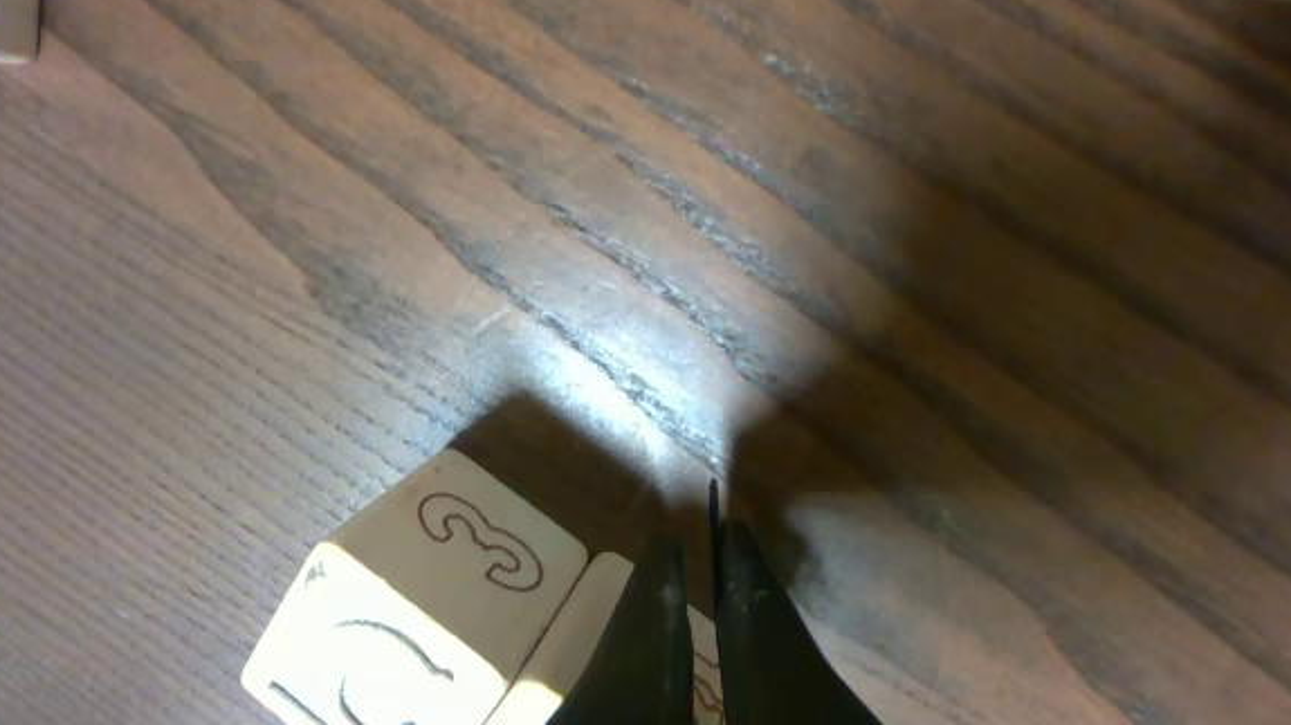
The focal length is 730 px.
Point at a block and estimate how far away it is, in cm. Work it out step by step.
Position in the image: (425, 598)
Endpoints: (316, 549), (510, 679)
Apparent span = √((510 - 316)² + (679 - 549)²) = 234 px
True span ≈ 2.9 cm
Depth = focal length × true span / apparent span = 730 × 2.9 / 234 = 9.0 cm
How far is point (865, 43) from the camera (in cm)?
9.1
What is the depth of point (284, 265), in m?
0.12
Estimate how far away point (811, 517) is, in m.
0.11
